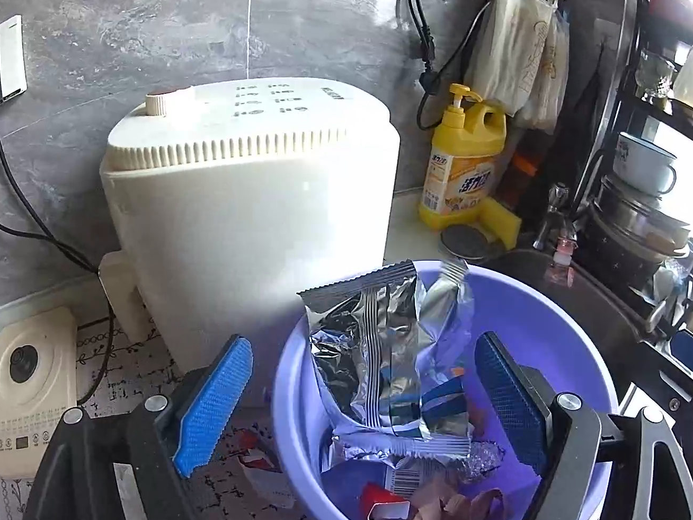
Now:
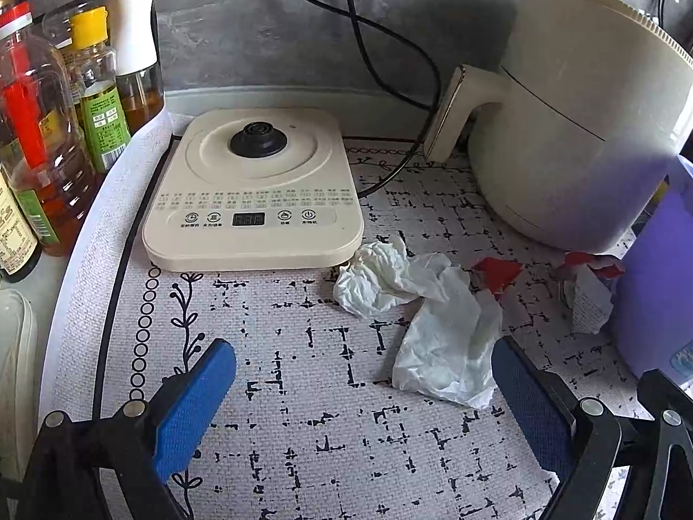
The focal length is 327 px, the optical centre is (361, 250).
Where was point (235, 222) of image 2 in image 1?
[17, 446]
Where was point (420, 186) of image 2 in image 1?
[135, 369]
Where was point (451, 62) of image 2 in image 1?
hidden
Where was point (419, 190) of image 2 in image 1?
[134, 374]
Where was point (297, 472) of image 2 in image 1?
out of view
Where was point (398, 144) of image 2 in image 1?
hidden
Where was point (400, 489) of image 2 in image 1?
out of view
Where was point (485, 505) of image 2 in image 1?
out of view
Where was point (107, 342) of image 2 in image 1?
out of view
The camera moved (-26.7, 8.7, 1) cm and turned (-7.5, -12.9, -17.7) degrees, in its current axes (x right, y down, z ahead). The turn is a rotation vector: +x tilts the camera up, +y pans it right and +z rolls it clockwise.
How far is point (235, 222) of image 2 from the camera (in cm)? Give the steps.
In image 1: (17, 446)
Lens distortion: too large to triangulate
Depth by eye ≈ 22.4 cm
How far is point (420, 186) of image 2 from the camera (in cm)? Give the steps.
In image 1: (135, 369)
Lens distortion: too large to triangulate
Depth by eye ≈ 33.6 cm
